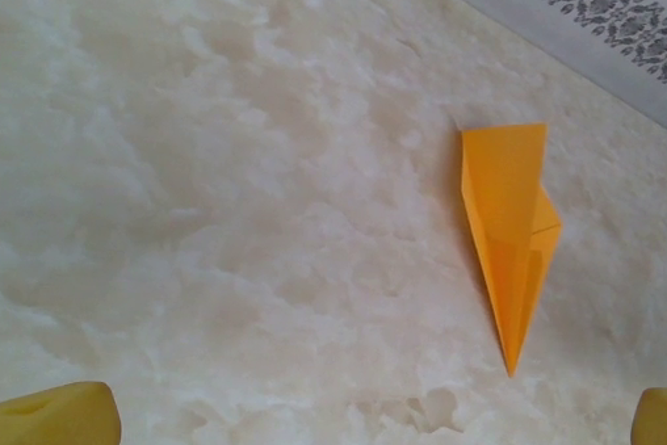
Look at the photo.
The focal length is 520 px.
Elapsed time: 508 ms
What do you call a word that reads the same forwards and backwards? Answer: A palindrome
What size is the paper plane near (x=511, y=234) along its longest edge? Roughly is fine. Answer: about 16 centimetres
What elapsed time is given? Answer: 508 ms
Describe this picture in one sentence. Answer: A folded orange paper shape, like a paper plane, lies on a pale marble-patterned surface, with yellow gripper tips at the lower corners.
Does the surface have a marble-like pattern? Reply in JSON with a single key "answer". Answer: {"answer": "yes"}
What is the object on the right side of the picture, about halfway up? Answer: It is a piece of folded orange paper that looks like a paper plane.
